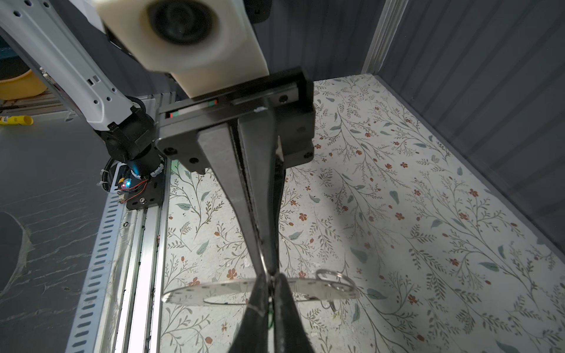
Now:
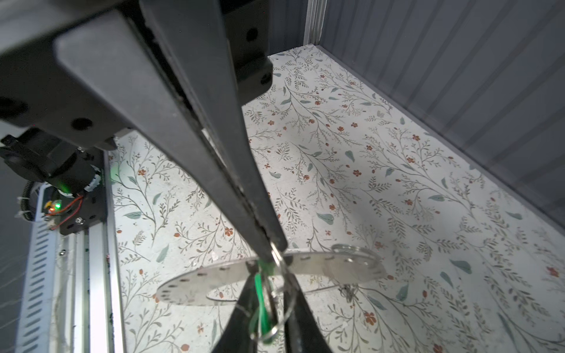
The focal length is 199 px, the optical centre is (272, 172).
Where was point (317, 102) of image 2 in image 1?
[367, 134]
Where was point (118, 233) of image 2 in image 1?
[169, 219]
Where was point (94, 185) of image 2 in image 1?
[157, 172]
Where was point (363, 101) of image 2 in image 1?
[417, 141]
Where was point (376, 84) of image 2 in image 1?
[434, 126]
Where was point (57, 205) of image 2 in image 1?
[128, 182]
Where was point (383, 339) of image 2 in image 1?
out of view
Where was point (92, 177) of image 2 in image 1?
[158, 165]
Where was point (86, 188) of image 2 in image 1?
[151, 173]
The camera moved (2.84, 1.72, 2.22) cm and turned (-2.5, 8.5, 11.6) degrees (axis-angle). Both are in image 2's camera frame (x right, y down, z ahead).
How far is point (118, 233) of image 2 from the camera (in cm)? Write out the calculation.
Same point in image 1: (169, 219)
Lens distortion: small
With the camera's turn undone = (169, 219) rotated by (2.5, -8.5, -11.6) degrees = (142, 238)
Shift in x = 142 − 118 = 24 px
Pixels from centre = 142 − 272 = -130 px
Depth = (focal length × move right − pixels from centre × move ahead) / shift = (199 × 2.84 − (-130) × 2.22) / 24 = (565.16 − (-288.6)) / 24 = 853.76 / 24 = 35.6 cm
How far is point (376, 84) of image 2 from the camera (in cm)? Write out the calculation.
Same point in image 1: (434, 126)
Lens distortion: small, but non-square pixels can throw off triangulation
Estimated depth ≈ 62.7 cm
